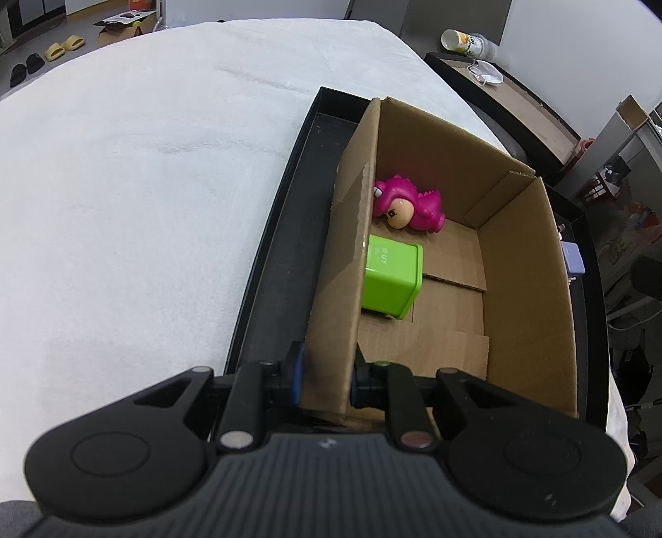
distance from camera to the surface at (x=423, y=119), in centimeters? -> 18.0 centimeters
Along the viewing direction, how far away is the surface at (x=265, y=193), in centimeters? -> 25.3 centimeters
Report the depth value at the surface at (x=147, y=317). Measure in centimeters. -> 18.8 centimeters
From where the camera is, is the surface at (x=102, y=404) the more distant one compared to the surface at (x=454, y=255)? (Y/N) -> N
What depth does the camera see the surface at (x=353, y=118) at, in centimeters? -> 31.5 centimeters
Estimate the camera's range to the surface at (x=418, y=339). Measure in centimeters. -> 20.5 centimeters
